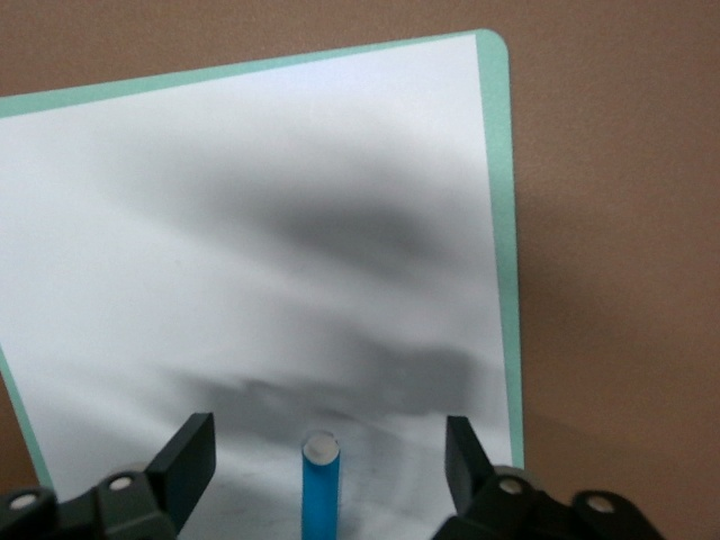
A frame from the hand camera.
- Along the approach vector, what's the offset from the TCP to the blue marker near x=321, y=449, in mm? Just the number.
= 20
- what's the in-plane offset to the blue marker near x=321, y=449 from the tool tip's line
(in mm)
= 7 left / 18 down
